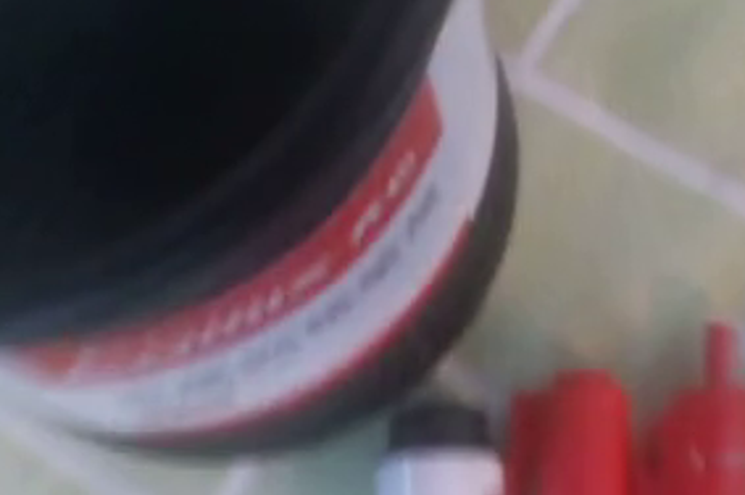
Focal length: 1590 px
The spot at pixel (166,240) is 0.101 metres above the table.
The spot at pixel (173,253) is 0.101 metres above the table.
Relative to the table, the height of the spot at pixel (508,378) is 0.000 metres.
